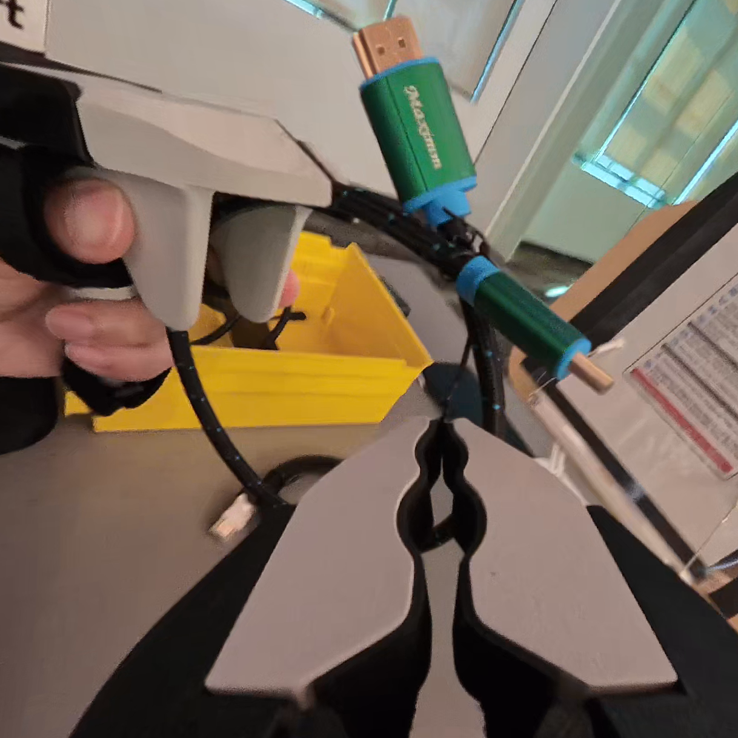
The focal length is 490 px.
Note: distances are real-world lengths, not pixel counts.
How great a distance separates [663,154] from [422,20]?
2729 millimetres

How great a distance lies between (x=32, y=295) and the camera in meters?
0.191

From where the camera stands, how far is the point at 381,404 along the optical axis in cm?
52.6

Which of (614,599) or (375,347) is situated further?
(375,347)

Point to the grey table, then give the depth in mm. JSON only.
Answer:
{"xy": [24, 563], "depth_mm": 324}

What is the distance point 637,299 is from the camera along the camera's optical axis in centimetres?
42.7

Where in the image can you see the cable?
[200, 405]

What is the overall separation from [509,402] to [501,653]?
67.2 cm

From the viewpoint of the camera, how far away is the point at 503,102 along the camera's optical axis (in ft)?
11.185

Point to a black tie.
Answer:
[449, 239]

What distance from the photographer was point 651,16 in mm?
2979

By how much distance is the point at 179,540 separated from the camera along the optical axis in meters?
0.368

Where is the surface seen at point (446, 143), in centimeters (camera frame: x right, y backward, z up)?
(1.9, -12.2, 5.0)

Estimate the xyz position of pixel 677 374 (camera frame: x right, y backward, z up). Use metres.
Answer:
(0.264, -0.384, -0.004)

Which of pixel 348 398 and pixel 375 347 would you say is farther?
pixel 375 347

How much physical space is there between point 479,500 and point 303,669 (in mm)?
45

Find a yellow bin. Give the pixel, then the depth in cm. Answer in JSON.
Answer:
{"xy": [269, 374], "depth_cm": 42.9}

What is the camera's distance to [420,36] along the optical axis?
3036mm

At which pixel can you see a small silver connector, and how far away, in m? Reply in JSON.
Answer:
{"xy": [235, 518], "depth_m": 0.383}

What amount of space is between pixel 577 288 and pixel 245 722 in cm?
48.7

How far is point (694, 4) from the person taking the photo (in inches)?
139.80
